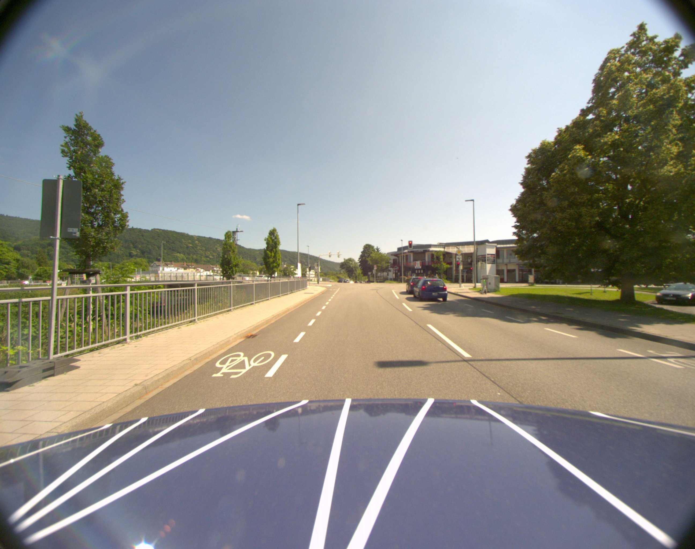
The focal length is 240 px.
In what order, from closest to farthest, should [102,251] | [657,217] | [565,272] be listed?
[102,251]
[657,217]
[565,272]

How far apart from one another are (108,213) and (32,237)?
9.41 ft

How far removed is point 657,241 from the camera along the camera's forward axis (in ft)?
27.2

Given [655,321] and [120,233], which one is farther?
[655,321]

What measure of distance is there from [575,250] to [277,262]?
60.5 ft

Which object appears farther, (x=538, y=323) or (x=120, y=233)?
(x=538, y=323)

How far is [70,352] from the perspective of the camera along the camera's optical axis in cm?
440

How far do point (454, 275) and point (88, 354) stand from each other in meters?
56.4

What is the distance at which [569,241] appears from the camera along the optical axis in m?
11.1

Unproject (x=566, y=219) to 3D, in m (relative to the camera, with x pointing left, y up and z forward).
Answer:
(-8.64, 2.30, 9.71)

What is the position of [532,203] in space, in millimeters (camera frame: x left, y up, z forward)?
(-9133, 3676, 12130)

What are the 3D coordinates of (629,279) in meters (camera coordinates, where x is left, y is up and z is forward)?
(-13.06, -0.13, 11.36)

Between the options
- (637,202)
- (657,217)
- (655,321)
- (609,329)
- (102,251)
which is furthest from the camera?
(637,202)

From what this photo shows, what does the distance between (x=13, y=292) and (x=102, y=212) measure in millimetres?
84366

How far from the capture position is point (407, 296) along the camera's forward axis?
60.6ft

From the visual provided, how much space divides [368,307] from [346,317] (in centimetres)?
300

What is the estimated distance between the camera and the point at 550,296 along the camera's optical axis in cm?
1539

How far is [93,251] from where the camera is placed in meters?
6.10

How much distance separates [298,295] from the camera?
19.6 m

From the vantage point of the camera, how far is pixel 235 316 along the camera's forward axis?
976 cm

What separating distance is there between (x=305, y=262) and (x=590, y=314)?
73.6 metres

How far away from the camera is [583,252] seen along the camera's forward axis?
13.8 metres

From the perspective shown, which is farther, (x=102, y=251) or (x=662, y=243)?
(x=662, y=243)
